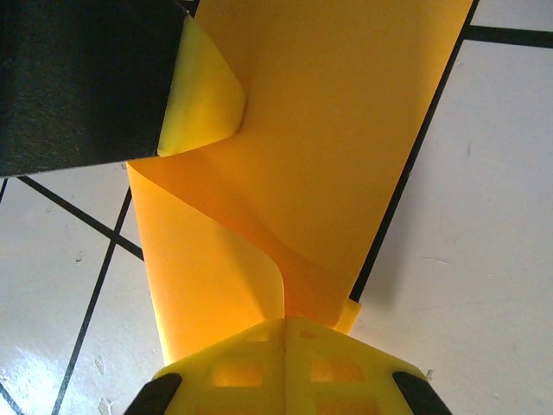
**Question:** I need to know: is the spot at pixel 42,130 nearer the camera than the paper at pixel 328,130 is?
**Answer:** Yes

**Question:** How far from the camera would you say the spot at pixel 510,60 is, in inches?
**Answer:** 3.3in

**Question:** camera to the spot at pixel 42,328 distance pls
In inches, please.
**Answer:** 6.3in

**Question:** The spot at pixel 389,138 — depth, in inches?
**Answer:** 3.7in

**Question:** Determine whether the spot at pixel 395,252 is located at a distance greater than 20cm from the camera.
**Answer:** No

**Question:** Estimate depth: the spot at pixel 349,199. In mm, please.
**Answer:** 98mm

